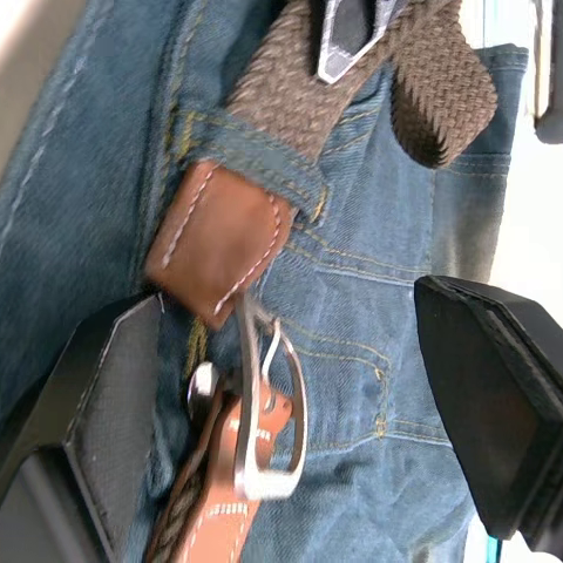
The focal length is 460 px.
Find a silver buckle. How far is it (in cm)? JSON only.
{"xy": [255, 483], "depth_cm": 8.7}
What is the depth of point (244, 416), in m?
0.09
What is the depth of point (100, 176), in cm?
9.2
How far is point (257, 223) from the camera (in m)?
0.10
